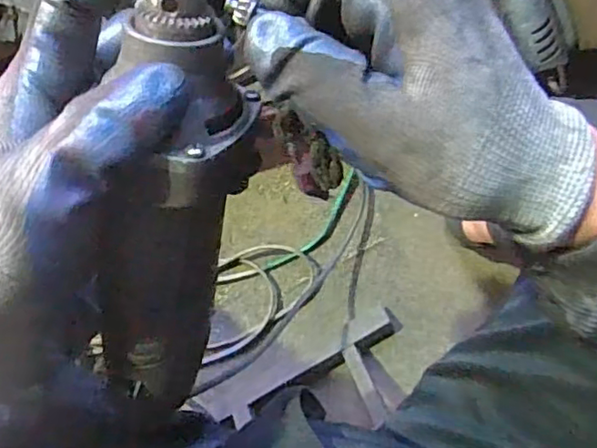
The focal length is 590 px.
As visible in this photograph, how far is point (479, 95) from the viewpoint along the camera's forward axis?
190mm

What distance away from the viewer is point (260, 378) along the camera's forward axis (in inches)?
31.51

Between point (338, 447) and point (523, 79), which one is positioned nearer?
point (523, 79)

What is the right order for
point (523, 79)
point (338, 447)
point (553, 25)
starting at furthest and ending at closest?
point (553, 25)
point (338, 447)
point (523, 79)

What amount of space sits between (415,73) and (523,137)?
0.05 meters

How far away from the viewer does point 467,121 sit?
19.1 centimetres

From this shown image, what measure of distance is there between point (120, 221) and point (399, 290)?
598 millimetres

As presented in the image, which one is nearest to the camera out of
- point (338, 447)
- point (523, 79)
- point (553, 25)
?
point (523, 79)

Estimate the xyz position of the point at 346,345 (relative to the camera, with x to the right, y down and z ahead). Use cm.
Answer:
(6.2, 14.6, 77.8)

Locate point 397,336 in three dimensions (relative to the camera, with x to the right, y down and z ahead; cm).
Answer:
(13.3, 14.2, 81.5)

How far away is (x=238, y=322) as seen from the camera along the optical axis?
31.41 inches

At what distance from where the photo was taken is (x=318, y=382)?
81.8 cm

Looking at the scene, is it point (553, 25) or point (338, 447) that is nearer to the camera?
point (338, 447)

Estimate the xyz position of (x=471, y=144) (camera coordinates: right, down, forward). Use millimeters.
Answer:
(58, -27, 194)

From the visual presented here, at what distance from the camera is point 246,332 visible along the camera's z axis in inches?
31.51

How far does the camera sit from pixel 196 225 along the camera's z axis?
0.27 meters

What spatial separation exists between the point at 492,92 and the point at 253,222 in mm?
597

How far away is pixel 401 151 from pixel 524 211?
53 mm

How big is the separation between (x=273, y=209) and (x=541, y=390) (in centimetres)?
44.3

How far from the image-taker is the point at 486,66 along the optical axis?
191mm

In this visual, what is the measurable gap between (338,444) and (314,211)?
15.14 inches

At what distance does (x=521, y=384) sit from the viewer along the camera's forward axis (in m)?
0.41
